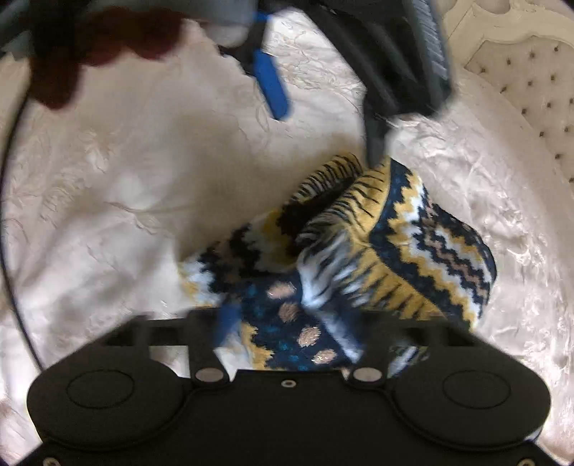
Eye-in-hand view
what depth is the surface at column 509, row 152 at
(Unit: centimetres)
64.7 centimetres.
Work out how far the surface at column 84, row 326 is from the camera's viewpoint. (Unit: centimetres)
12.9 centimetres.
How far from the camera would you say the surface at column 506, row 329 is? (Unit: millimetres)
250 millimetres.
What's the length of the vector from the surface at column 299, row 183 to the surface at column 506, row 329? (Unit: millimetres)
324 millimetres.
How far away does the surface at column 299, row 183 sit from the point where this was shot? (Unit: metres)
0.239 metres.
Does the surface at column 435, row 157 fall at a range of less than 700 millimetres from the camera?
Yes.
